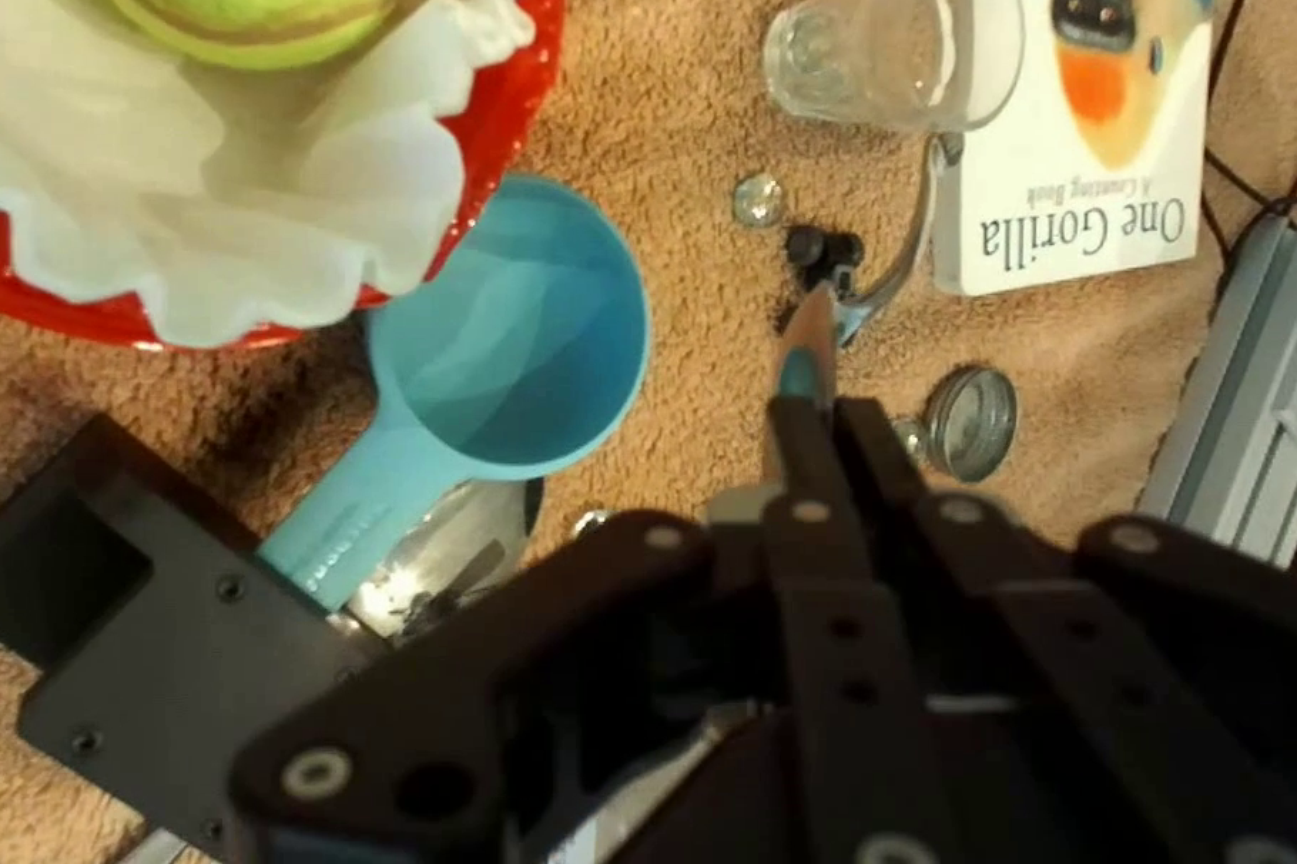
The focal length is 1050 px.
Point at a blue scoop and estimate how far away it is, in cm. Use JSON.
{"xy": [510, 345], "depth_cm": 27.6}
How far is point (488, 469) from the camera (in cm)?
24.0
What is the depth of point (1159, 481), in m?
0.484
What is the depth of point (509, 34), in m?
0.211
